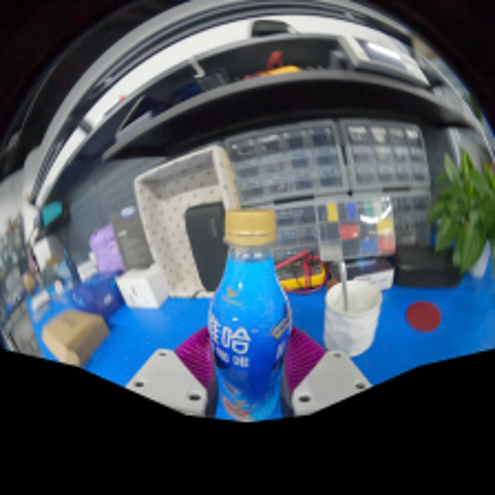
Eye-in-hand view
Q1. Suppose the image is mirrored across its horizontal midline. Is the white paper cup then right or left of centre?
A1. Right.

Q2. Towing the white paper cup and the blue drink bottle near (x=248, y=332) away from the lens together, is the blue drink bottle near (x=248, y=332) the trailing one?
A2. Yes.

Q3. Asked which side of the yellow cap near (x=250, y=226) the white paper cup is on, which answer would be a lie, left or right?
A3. Left.

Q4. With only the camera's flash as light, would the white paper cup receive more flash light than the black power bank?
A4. Yes.

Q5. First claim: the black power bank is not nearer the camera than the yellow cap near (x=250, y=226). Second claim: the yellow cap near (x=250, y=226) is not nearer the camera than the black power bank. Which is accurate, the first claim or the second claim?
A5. The first claim.

